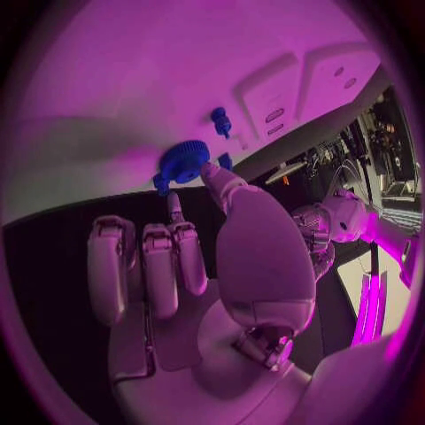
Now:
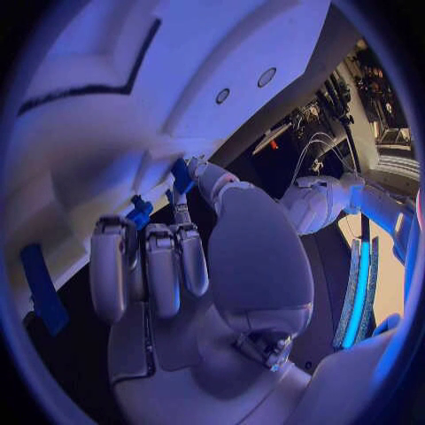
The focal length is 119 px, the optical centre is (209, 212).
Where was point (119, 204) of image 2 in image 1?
[210, 90]
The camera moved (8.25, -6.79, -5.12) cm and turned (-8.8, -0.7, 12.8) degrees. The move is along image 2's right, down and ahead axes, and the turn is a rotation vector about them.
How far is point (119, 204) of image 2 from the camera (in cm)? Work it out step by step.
Same point in image 1: (210, 90)
Lens distortion: too large to triangulate
Depth by eye ≈ 10.6 cm
